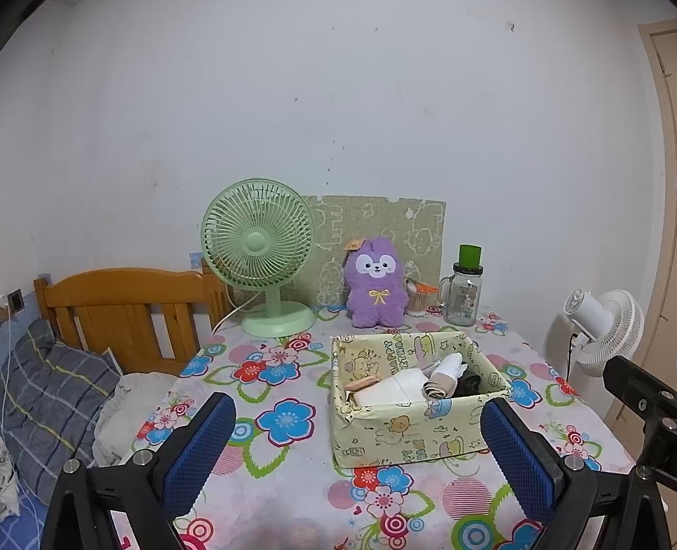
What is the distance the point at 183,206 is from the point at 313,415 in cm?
64.0

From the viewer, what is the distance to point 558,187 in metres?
0.686

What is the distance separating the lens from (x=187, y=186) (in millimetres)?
697

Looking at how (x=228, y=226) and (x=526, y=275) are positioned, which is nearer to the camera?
(x=228, y=226)

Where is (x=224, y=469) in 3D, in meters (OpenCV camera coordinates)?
(-0.138, 0.220, 0.272)

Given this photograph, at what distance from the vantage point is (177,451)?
0.066m

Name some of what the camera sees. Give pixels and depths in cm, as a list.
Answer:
- folded white cloth (392, 389): 31.0 cm
- white roll (452, 365): 32.5 cm

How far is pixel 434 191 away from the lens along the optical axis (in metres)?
0.706

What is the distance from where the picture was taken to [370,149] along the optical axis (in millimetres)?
682

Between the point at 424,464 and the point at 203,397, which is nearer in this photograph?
the point at 424,464

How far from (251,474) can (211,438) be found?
25.5cm

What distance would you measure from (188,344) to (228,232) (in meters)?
0.463

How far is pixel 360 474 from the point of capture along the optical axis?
0.273 meters

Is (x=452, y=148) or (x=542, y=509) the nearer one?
(x=542, y=509)

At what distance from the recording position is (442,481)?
252 mm

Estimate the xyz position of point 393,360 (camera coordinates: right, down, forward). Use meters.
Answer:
(0.078, 0.119, 0.399)

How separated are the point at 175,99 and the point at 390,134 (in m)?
0.599

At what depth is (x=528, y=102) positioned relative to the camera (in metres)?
0.623
